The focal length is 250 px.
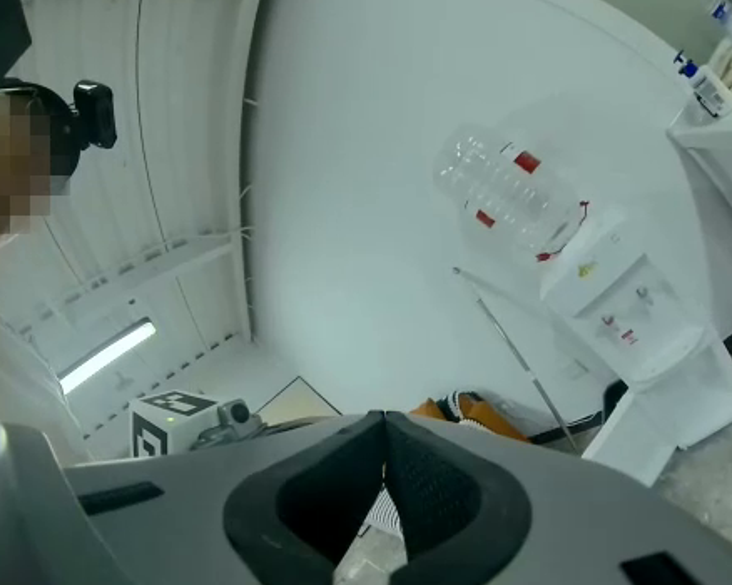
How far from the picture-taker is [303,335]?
2468 mm

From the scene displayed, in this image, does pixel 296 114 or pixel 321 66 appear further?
pixel 296 114

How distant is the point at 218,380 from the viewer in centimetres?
313.3

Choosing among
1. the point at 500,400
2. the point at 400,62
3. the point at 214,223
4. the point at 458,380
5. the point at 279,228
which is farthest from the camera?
the point at 214,223

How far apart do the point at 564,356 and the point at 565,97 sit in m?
0.986

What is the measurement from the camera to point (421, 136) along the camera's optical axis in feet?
2.904

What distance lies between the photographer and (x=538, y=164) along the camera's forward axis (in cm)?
54.9

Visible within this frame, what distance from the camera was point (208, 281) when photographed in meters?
2.485

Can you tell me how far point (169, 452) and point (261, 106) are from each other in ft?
6.248

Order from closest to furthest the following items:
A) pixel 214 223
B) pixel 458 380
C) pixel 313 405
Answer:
pixel 458 380, pixel 214 223, pixel 313 405

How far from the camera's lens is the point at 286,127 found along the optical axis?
1.331 meters

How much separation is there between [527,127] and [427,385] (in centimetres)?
148.9

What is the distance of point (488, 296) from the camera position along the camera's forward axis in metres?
1.017

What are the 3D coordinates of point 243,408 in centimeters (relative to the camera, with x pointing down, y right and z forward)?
(10.1, -10.8, 20.0)

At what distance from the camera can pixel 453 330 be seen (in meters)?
1.230

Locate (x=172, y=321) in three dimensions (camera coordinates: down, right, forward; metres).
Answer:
(0.318, -2.111, 2.408)

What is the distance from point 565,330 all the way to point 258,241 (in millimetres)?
2323

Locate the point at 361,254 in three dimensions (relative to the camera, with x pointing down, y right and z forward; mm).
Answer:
(-212, -25, 1413)

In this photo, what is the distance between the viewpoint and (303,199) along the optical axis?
152.9 centimetres

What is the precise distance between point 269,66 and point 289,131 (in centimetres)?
45.2

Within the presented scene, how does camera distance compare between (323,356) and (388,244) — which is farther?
(323,356)

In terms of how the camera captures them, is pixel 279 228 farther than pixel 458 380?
Yes

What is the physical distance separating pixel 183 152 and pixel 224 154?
30.6 cm
